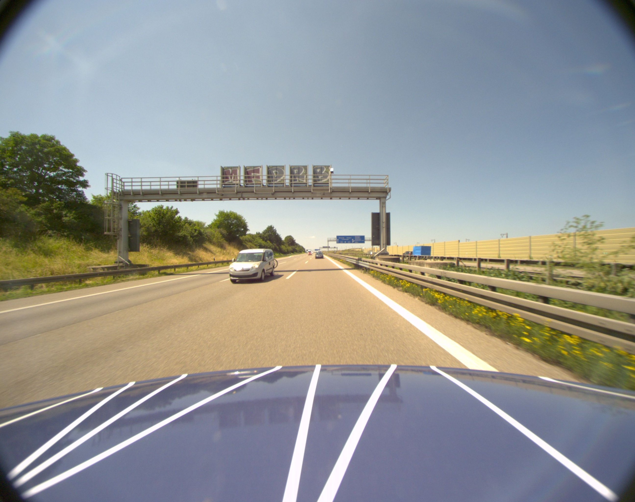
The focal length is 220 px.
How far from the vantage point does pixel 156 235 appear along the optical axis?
1145 inches

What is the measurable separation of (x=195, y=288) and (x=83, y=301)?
3890 mm

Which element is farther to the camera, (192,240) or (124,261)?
(192,240)

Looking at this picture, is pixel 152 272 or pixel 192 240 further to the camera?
pixel 192 240

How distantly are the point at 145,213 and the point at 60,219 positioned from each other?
11927 millimetres

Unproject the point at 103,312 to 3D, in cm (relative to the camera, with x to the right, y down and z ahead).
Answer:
(-666, 182, 690)

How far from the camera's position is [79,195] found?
22.6m

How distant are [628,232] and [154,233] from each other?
49.0 meters

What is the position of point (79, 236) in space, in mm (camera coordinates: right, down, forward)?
(-20727, -1501, 19298)

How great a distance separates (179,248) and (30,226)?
48.5 ft

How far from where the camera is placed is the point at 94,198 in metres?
27.2

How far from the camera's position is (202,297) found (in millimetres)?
8659

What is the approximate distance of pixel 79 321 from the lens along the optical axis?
594 cm

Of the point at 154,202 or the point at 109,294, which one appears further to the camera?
the point at 154,202

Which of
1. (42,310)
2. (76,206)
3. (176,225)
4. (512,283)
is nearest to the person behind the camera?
(512,283)

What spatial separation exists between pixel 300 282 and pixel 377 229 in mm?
9324

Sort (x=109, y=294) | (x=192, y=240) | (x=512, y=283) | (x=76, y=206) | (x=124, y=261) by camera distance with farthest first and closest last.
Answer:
(x=192, y=240)
(x=76, y=206)
(x=124, y=261)
(x=109, y=294)
(x=512, y=283)

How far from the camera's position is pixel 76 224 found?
19.4 m

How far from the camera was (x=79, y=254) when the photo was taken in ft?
57.0

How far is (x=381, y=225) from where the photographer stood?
58.2 ft

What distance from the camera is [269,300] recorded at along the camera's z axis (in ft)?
25.5

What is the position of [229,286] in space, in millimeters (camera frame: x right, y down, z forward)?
(-4620, 1692, 11565)

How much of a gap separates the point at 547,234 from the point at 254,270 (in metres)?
35.1
